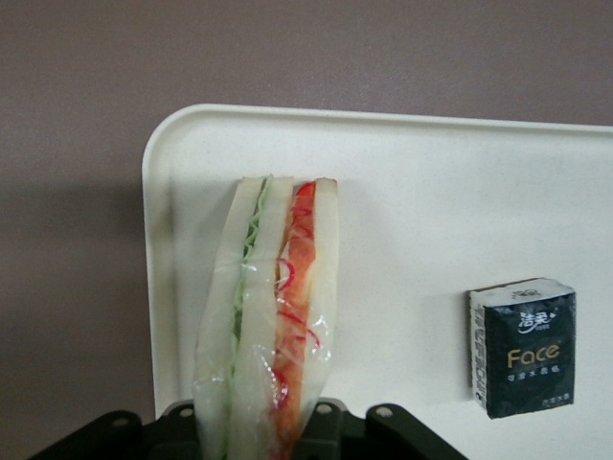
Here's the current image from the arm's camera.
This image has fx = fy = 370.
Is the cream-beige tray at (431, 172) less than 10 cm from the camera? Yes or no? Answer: no
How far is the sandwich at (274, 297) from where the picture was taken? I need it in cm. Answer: 12.7 cm or so.
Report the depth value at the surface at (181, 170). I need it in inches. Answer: I'd say 7.8 in.
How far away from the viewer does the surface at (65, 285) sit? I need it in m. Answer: I'd estimate 0.204 m.
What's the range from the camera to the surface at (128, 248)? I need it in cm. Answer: Depth: 20.4 cm.
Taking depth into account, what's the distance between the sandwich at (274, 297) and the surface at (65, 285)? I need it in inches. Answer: Best guess: 5.7 in.
